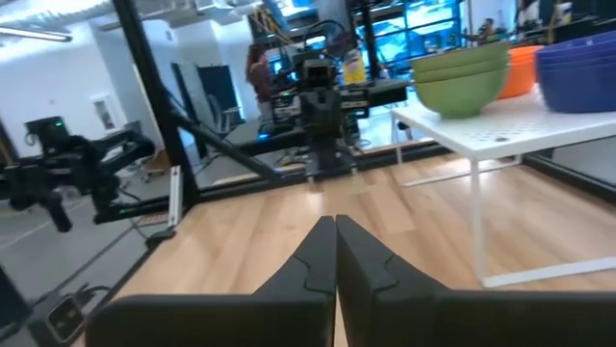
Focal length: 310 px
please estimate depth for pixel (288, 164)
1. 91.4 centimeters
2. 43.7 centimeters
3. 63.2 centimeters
1
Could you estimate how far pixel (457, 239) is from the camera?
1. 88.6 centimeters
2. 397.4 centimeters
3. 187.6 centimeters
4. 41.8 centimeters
4
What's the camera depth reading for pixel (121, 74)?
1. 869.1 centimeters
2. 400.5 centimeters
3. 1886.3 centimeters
2
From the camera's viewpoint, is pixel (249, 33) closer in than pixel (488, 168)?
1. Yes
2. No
2
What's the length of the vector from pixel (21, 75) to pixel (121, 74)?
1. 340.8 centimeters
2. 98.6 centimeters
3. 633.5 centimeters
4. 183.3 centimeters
2
